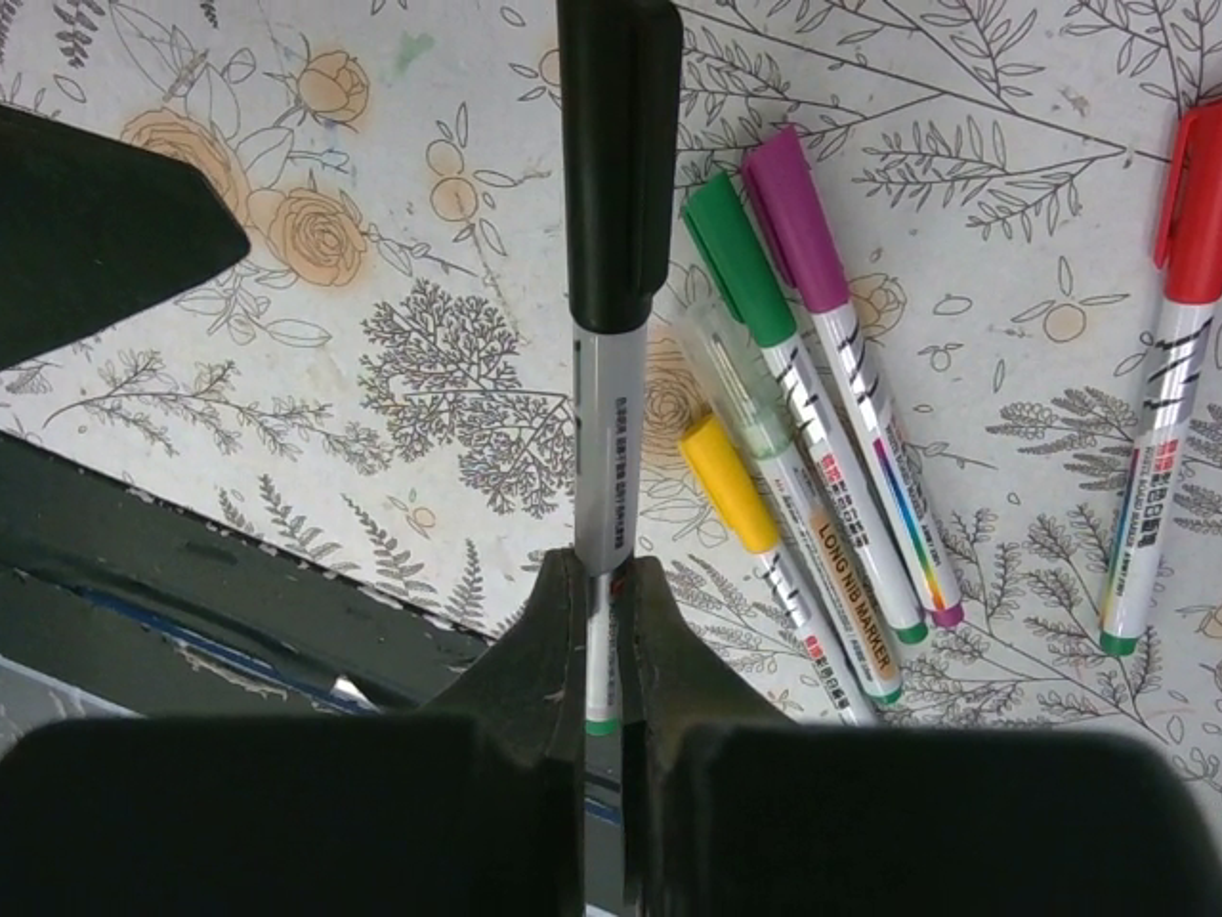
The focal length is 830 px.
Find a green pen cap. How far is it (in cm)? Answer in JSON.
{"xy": [715, 211], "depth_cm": 18.7}
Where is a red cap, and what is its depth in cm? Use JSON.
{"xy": [1221, 138], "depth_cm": 16.0}
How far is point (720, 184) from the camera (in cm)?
18.5
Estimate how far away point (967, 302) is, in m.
0.195
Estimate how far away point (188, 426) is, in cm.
26.7
